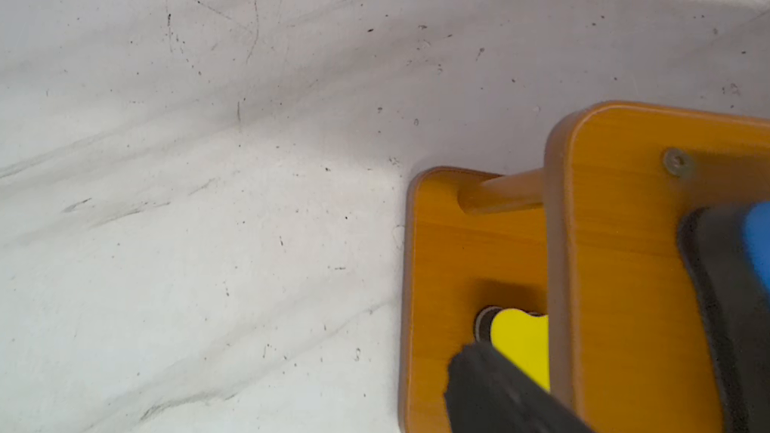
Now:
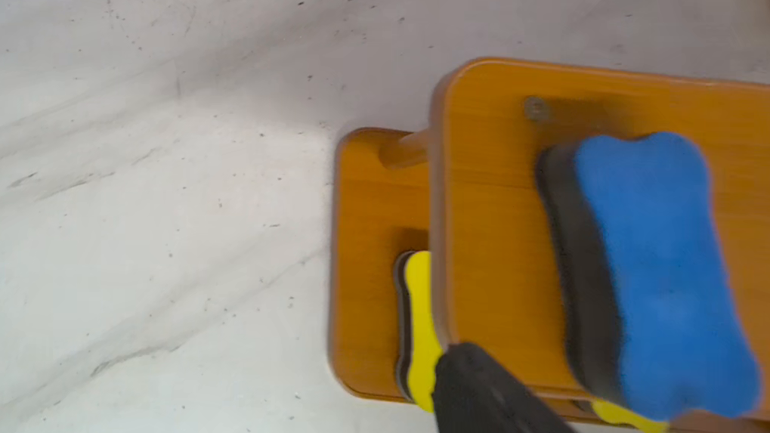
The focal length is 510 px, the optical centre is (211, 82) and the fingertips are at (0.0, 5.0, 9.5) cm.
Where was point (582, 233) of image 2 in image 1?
[751, 318]
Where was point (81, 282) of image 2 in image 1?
[133, 317]
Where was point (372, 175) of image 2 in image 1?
[450, 220]
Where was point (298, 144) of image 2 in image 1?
[366, 181]
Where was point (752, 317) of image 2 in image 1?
out of view
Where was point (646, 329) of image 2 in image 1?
out of view
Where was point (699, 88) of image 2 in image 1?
out of view
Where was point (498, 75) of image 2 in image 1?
[630, 122]
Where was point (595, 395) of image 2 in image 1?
out of view
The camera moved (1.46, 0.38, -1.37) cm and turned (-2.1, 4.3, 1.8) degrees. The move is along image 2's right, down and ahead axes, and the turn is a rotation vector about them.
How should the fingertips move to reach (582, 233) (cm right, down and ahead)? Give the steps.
In image 1: (751, 318)
Lens distortion: small
Corrected for the turn = (751, 318) rotated by (2.1, -4.3, -1.8) degrees = (675, 265)
Parallax in x = 675 - 582 = 93 px
Pixels from centre = 675 - 211 = 464 px
Depth = (focal length * move right - pixels from centre * move ahead) / parallax = (510 * 1.46 - 464 * (-1.37)) / 93 = (744.6 - (-635.68)) / 93 = 1380.28 / 93 = 14.8 cm
Right of the camera ≈ 10.8 cm
Down from the camera ≈ 4.1 cm
Offset = (right, down, depth) - fingertips = (10.8, 4.1, 14.8) - (0.0, 5.0, 9.5) = (10.8, -0.9, 5.3) cm
Between the fingers? no
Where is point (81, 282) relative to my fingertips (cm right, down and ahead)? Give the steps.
In image 1: (133, 317)
Lens distortion: small
Corrected for the turn = (133, 317) rotated by (2.1, -4.3, -1.8) degrees = (102, 301)
Parallax in x = 102 - 81 = 21 px
Pixels from centre = 102 - 211 = -109 px
Depth = (focal length * move right - pixels from centre * move ahead) / parallax = (510 * 1.46 - (-109) * (-1.37)) / 21 = (744.6 - 149.33) / 21 = 595.27 / 21 = 28.3 cm
Right of the camera ≈ -7.3 cm
Down from the camera ≈ 10.4 cm
Offset = (right, down, depth) - fingertips = (-7.3, 10.4, 28.3) - (0.0, 5.0, 9.5) = (-7.3, 5.4, 18.8) cm
Between the fingers? no
